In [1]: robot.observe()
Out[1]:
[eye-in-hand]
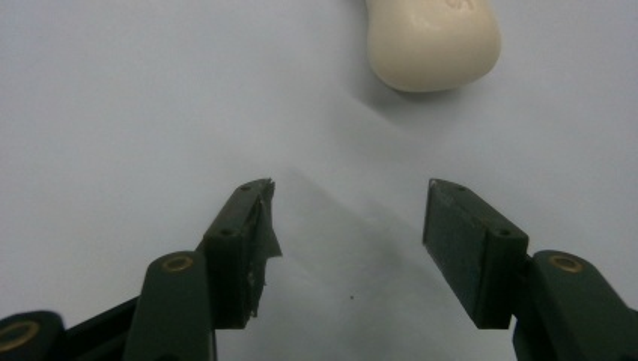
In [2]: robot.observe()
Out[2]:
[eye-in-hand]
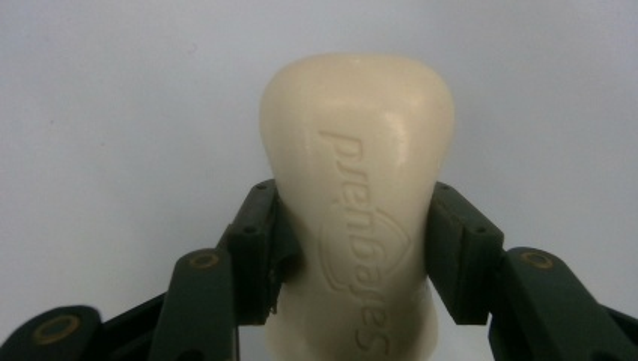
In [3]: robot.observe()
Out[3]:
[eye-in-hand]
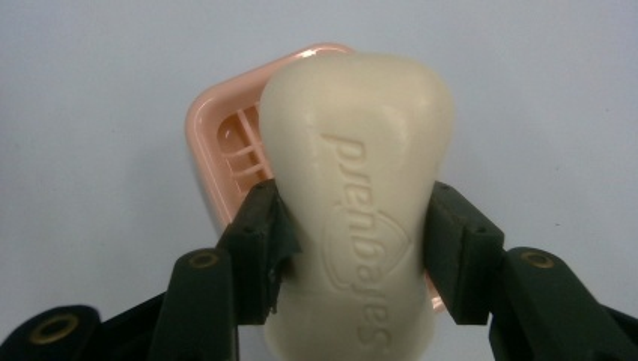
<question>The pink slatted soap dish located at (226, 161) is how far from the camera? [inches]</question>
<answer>Somewhere near 5.6 in.</answer>
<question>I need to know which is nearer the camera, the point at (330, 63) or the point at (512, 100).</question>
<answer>That's the point at (330, 63).</answer>
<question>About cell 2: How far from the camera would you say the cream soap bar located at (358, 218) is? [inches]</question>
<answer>Approximately 3.0 in.</answer>
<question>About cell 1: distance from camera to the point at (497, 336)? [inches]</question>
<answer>It's 4.2 in away.</answer>
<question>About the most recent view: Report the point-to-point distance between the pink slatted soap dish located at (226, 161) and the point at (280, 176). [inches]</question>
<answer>Close to 2.7 in.</answer>
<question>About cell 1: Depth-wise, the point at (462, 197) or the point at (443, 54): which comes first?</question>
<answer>The point at (462, 197), I think.</answer>
